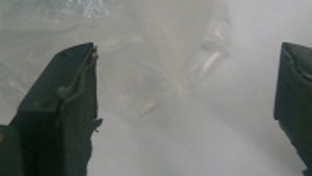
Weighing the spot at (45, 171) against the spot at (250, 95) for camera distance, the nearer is the spot at (45, 171).
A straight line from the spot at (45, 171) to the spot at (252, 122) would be 13.7 cm long.
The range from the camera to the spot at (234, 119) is 19.3 cm.
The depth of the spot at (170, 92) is 20.8 cm.
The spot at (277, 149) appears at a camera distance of 18.0 cm.
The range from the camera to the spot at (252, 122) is 19.0 cm.
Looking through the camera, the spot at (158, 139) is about 19.2 cm away.
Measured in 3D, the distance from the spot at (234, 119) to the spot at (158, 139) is 4.1 cm.
